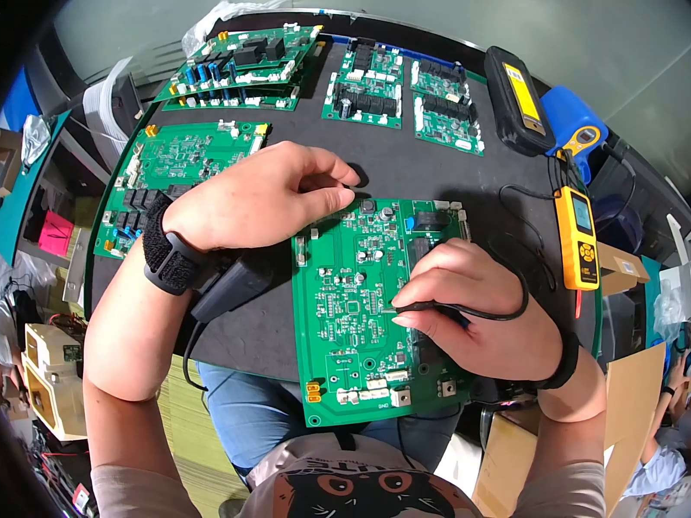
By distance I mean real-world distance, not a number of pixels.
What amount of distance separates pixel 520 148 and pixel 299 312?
1.161 ft

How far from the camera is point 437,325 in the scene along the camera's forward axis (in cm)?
16.8

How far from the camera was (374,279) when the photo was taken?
231mm

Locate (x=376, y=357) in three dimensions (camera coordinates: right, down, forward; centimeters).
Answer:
(2.5, 8.4, 21.4)

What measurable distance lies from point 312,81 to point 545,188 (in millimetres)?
357

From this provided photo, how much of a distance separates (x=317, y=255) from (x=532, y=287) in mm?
241

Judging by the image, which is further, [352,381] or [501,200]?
[501,200]

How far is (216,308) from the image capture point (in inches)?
7.07

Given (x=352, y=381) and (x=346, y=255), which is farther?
(x=346, y=255)

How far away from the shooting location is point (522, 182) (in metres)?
0.29

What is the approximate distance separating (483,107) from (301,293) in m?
0.38

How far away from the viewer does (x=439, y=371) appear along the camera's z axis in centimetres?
21.6

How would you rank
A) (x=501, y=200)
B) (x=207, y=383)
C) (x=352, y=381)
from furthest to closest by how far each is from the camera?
(x=207, y=383) > (x=501, y=200) > (x=352, y=381)

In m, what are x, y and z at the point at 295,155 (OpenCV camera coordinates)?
(-0.035, -0.069, 0.167)

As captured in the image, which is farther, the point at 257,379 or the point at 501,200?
the point at 257,379

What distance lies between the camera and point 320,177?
23.4cm

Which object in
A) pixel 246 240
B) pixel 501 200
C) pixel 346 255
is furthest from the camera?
pixel 501 200

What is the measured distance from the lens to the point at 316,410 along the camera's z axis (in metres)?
0.20

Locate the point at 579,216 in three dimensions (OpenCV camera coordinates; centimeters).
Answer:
(31.6, -6.1, 25.4)

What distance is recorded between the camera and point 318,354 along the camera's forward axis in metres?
0.21

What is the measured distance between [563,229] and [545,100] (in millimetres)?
227

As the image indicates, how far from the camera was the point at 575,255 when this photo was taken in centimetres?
24.1

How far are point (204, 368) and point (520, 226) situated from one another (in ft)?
2.32
